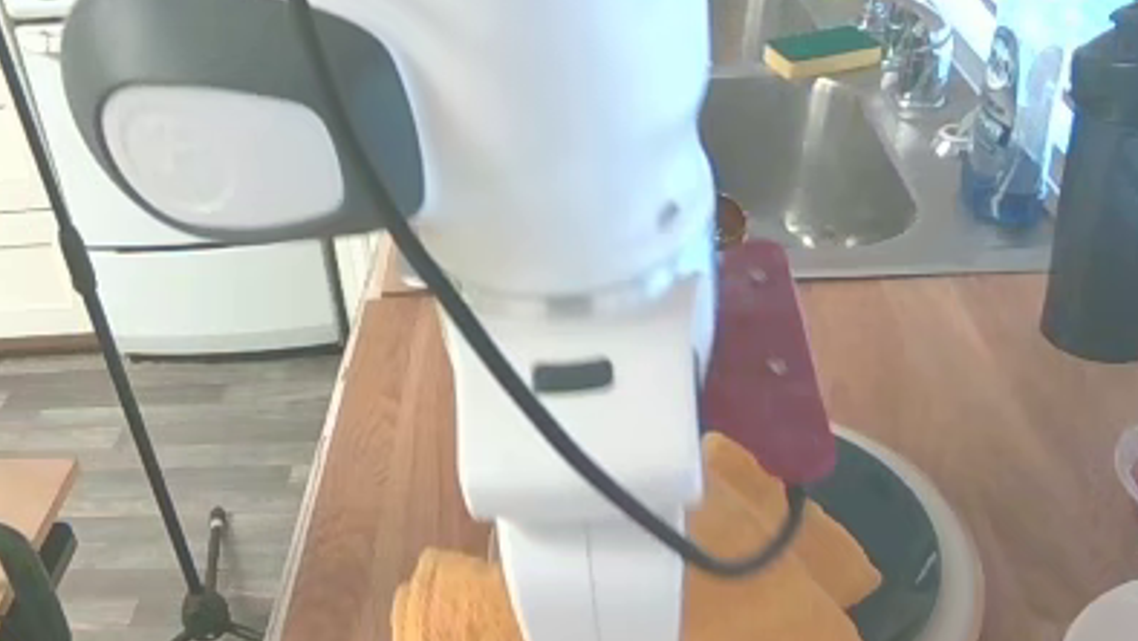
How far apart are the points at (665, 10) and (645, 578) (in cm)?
14.8
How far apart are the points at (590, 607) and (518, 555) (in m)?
0.024
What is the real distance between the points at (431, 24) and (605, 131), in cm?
4.9
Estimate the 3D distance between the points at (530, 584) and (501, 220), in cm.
10.0
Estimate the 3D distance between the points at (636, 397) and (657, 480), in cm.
2.3
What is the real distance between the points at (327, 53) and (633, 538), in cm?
15.0
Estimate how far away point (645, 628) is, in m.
0.306
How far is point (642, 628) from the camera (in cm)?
30.6
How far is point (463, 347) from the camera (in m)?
0.318
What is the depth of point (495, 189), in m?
0.290
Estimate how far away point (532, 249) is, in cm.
29.8
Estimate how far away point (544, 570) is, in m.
0.303
